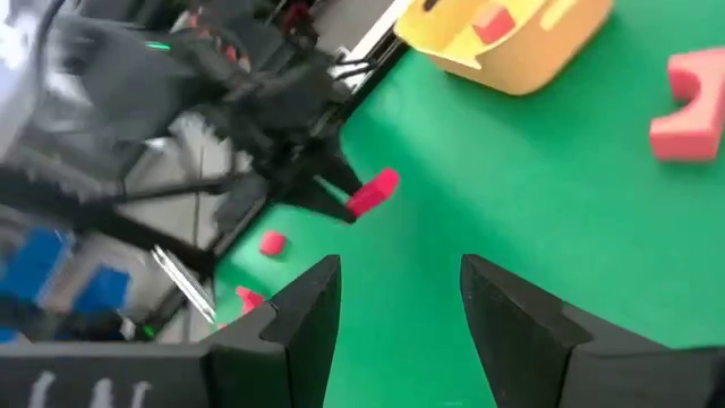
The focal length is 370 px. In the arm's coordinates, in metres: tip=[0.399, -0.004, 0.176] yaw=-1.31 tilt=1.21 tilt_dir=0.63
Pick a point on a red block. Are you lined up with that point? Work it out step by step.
Red block: at (685, 132)
Spot straight below the gripper: (602, 385)
Offset right in the image ≈ 0.102 m
Offset up in the image ≈ 0.117 m
Image right, in the arm's axes = (cos(yaw), sin(yaw)) = (cos(-1.31), sin(-1.31)) = (0.258, -0.966)
Image up, in the arm's axes = (-sin(yaw), cos(yaw)) = (0.966, 0.258)
Move = offset right × image right + offset up × image up = 0.102 × (0.258, -0.966) + 0.117 × (0.966, 0.258) = (0.139, -0.068) m
Target = tip + move = (0.399, -0.004) + (0.139, -0.068) = (0.538, -0.072) m
Distance to move = √(0.139² + (-0.068)²) = 0.155 m
Lined up (within 0.02 m)? 0.155 ≥ 0.02, so no
